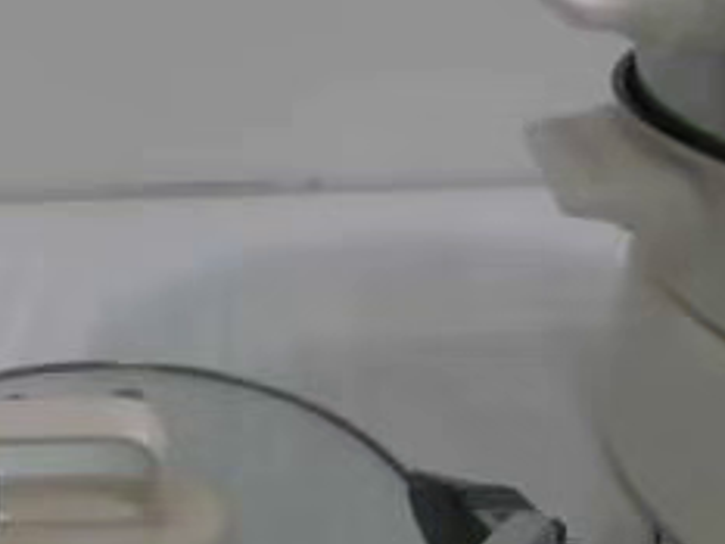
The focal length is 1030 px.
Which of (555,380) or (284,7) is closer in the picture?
(555,380)

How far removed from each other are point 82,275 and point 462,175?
0.898 feet

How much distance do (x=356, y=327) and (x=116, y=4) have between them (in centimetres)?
27.4

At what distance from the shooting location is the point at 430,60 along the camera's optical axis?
67.9cm

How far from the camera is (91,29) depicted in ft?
2.108

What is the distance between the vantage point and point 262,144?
68.9 centimetres

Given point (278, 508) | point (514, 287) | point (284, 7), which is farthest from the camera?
point (284, 7)

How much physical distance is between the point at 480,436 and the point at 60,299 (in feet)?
0.787

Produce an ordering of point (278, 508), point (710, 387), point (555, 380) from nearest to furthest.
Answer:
point (710, 387), point (278, 508), point (555, 380)

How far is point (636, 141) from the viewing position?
1.168ft

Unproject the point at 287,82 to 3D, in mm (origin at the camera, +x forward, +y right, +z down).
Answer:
(674, -50, -124)

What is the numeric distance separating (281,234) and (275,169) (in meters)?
0.082

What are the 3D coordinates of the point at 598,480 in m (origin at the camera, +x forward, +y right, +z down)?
(0.422, 0.088, 0.080)

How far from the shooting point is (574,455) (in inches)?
17.16

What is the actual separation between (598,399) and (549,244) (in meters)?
0.168

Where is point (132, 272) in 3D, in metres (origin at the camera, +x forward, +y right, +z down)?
(0.580, -0.133, 0.000)

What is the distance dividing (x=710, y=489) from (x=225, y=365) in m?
0.221

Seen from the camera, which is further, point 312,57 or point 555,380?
point 312,57

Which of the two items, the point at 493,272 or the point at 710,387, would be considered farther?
the point at 493,272

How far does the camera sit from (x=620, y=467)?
16.38 inches

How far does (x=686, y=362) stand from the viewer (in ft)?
1.171

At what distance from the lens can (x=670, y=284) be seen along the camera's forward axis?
362 mm

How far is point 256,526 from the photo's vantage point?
1.254 feet
